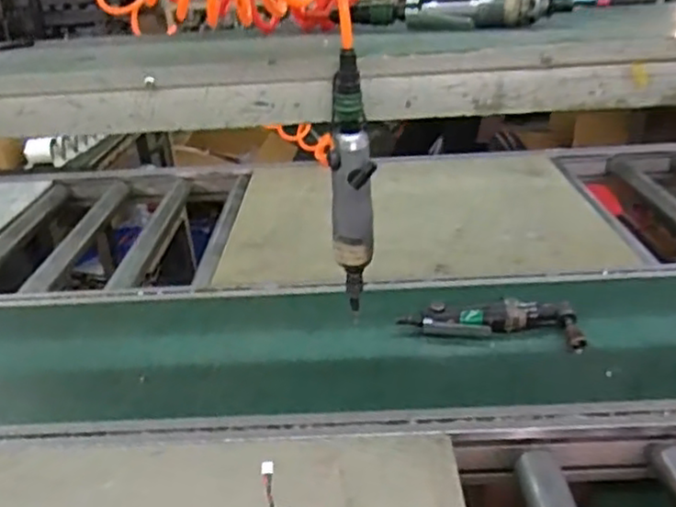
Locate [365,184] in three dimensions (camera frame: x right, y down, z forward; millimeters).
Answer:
(26, -67, 660)

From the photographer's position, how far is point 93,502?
0.677 metres

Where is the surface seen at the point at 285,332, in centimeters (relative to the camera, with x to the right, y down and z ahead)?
(-7.5, 11.1, 96.2)

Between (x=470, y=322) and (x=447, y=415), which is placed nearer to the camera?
(x=447, y=415)

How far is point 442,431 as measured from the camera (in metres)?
0.757

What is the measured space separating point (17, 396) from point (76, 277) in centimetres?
107.8

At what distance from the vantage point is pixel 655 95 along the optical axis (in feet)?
2.065

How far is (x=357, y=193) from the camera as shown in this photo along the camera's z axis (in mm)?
651

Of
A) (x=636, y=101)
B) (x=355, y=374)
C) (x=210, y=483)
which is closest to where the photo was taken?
(x=636, y=101)

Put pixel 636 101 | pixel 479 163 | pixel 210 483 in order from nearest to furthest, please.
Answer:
pixel 636 101
pixel 210 483
pixel 479 163

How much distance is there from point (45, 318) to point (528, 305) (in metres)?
0.709

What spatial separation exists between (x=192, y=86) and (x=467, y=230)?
29.10 inches

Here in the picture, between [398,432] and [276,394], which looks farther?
[276,394]

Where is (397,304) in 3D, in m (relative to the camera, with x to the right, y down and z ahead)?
(0.088, 0.076, 1.012)

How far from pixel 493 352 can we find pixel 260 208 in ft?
2.193

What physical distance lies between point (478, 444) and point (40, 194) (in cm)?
130.8

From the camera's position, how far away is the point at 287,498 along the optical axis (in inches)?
26.16

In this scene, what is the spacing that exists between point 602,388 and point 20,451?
2.202 feet

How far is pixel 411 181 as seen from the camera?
61.07 inches

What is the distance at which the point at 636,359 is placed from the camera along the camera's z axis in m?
0.837

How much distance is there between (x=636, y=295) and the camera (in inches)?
39.21

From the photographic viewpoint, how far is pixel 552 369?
854 millimetres

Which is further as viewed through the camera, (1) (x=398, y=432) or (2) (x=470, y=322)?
(2) (x=470, y=322)
